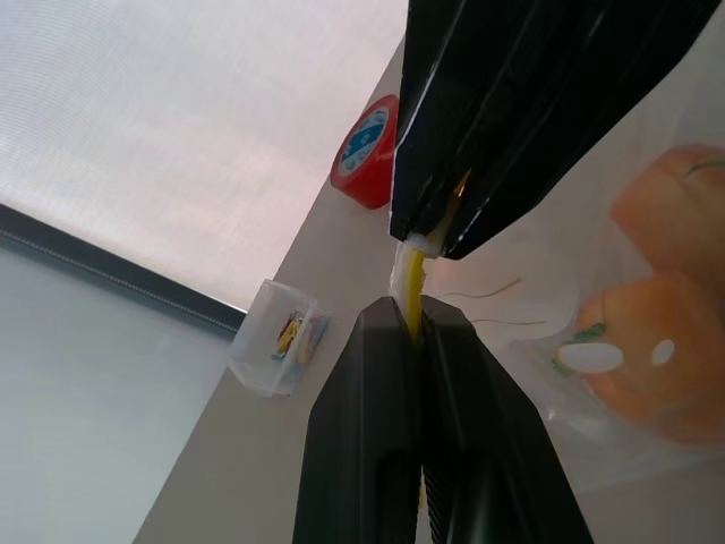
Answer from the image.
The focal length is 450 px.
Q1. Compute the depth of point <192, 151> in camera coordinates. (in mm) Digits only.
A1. 739

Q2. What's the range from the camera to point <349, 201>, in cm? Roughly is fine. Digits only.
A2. 53

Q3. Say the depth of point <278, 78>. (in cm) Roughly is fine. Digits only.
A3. 75

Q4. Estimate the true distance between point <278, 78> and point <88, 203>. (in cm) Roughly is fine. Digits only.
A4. 37

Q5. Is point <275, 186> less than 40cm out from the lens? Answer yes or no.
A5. no

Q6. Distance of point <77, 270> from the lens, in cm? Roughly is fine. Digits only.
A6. 72

